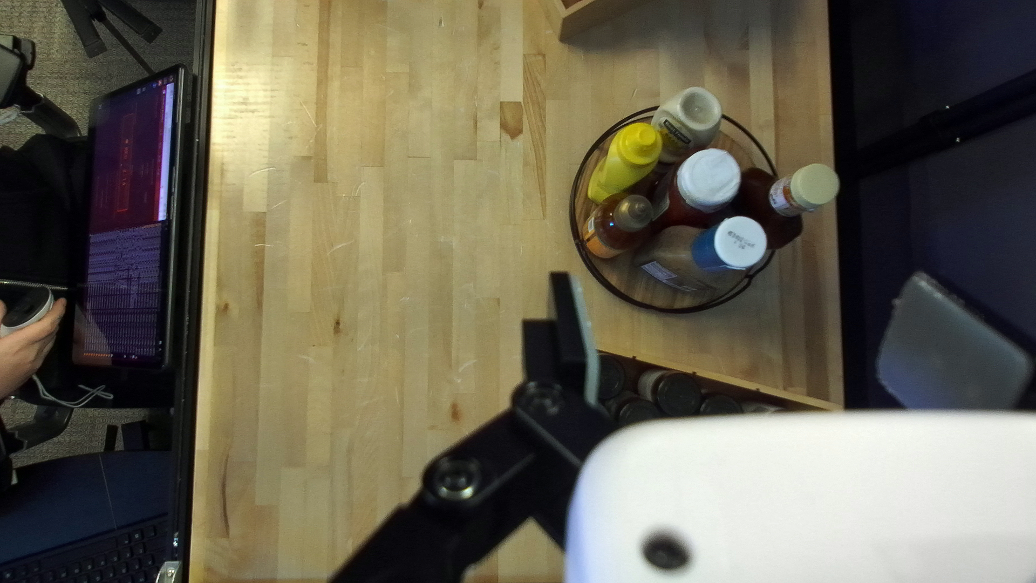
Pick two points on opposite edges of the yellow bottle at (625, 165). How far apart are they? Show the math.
True span ≈ 4.2 cm
Edges: (607, 154), (643, 176)
Apparent span = √((643 − 607)² + (176 − 154)²) = 42 px
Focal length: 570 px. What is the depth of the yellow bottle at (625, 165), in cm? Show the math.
Distance from the camera = focal length × true span ÷ apparent span = 570 × 4.2 ÷ 42 = 57.0 cm
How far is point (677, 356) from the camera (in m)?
0.676
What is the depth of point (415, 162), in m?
0.692
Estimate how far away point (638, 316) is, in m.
0.679
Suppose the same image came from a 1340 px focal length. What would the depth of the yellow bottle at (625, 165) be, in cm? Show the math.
Distance from the camera = focal length × true span ÷ apparent span = 1340 × 4.2 ÷ 42 = 134.0 cm
